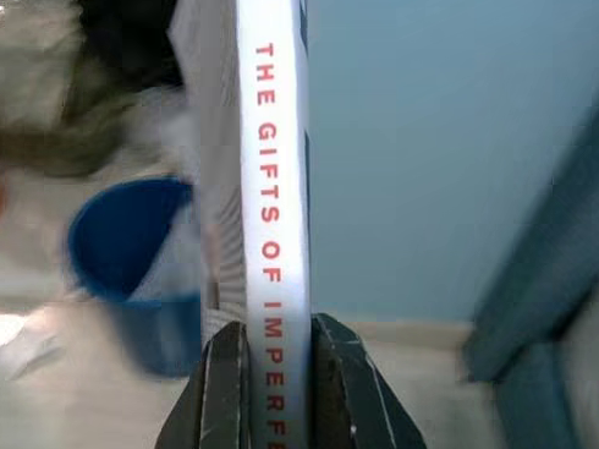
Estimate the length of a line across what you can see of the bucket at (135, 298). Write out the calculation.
Real span ≈ 31.0 cm
Opposite edges: (127, 184), (140, 365)
Span in pixels = √((140 − 127)² + (365 − 184)²) = 181 px
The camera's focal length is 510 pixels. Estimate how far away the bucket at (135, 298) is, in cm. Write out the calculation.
Distance from the camera = focal length × real span ÷ span in pixels = 510 × 31.0 ÷ 181 = 87.3 cm
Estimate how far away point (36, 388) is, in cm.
89.9
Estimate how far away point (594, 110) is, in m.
0.577
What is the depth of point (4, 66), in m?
0.979
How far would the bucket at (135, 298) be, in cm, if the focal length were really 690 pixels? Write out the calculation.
Distance from the camera = focal length × real span ÷ span in pixels = 690 × 31.0 ÷ 181 = 118.2 cm
